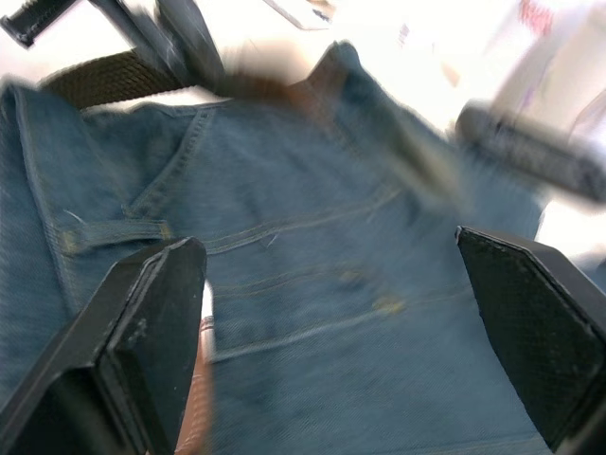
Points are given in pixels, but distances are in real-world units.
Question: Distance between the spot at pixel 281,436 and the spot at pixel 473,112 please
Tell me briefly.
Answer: Somewhere around 45 cm.

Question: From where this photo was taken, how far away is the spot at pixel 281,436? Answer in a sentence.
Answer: It's about 15 cm away.

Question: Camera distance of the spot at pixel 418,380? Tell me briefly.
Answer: Estimated at 19 cm.

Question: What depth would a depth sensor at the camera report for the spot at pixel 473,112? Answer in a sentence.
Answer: I'd say 46 cm.

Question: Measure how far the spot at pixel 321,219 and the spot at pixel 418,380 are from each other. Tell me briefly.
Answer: approx 12 cm

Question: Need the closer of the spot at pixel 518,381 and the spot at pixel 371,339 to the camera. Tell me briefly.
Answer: Looks like the spot at pixel 518,381.

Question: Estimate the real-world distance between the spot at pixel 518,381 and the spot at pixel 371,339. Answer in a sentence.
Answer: The distance is about 13 cm.

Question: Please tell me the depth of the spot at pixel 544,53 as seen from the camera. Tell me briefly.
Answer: Depth: 51 cm.

